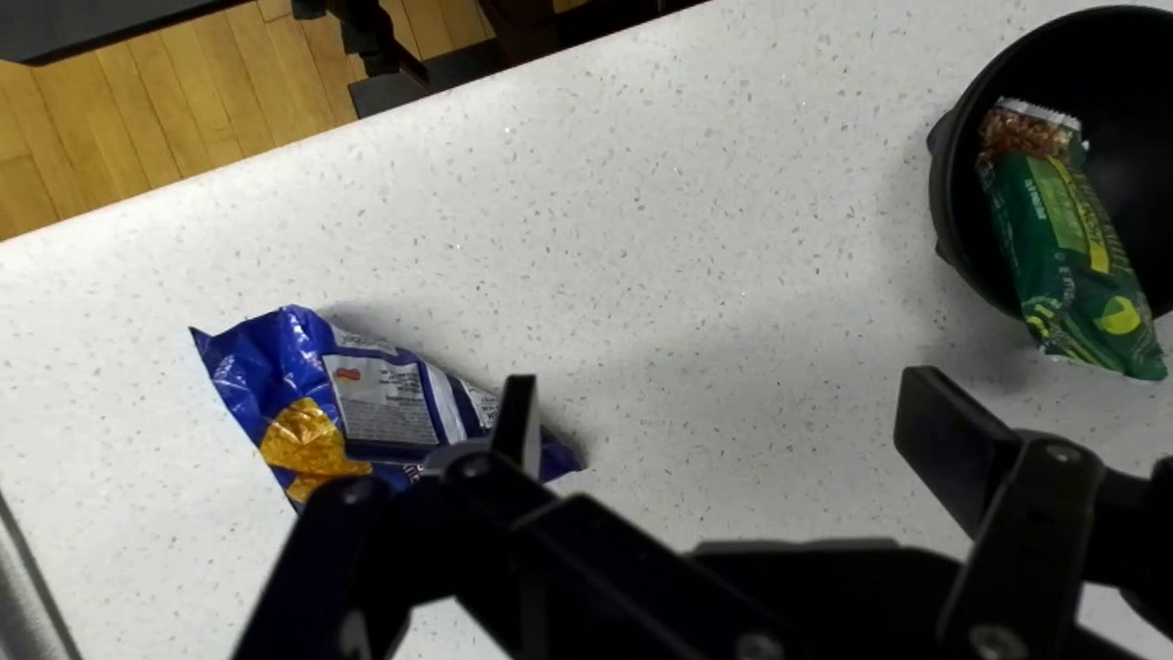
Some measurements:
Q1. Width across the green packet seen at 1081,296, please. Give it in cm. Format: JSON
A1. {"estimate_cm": 4.4}

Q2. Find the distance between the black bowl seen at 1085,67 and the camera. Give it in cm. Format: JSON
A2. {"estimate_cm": 28.0}

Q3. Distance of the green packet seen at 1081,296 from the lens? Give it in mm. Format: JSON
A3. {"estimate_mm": 240}

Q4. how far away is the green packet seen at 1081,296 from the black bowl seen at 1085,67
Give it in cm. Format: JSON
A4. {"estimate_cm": 11.0}

